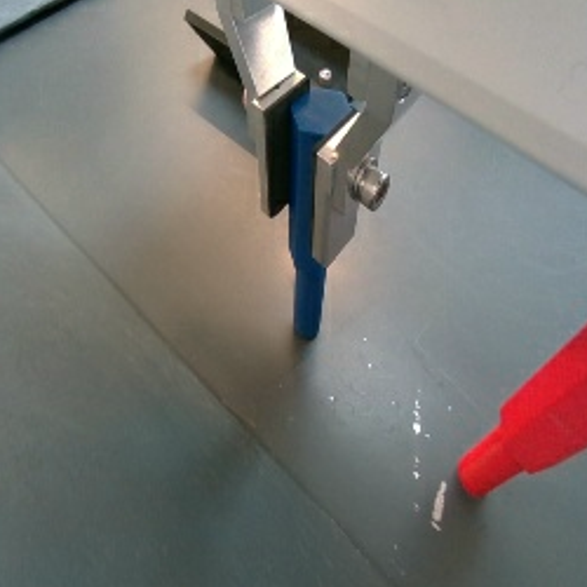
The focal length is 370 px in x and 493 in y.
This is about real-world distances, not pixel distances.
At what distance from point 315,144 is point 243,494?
110mm

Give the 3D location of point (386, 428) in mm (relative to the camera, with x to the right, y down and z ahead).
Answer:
(46, 51, 184)

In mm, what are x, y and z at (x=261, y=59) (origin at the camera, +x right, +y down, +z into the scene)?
(-11, -59, 123)

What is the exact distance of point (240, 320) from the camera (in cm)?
20.7

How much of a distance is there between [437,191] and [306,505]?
0.18m

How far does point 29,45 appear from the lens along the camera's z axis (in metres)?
0.31

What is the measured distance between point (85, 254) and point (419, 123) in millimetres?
251

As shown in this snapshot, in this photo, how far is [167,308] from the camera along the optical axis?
0.21 meters

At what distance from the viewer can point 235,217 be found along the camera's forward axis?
0.785 ft

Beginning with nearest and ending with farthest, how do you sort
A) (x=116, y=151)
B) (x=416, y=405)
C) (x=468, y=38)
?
1. (x=468, y=38)
2. (x=416, y=405)
3. (x=116, y=151)

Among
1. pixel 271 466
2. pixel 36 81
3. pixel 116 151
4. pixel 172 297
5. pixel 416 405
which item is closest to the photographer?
pixel 271 466

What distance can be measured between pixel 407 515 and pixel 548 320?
127 mm

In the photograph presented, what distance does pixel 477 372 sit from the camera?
0.20m

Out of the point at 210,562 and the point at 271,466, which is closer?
the point at 210,562

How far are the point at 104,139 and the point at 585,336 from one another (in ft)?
0.95

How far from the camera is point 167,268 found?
8.64 inches

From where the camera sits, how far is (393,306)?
216 mm

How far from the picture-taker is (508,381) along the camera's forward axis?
198 millimetres

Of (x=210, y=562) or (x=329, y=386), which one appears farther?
(x=329, y=386)

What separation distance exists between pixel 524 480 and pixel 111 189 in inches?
10.75

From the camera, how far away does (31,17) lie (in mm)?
329

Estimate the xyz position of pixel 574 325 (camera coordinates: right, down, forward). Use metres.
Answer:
(0.164, 0.014, 0.215)

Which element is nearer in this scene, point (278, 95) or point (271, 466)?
point (278, 95)
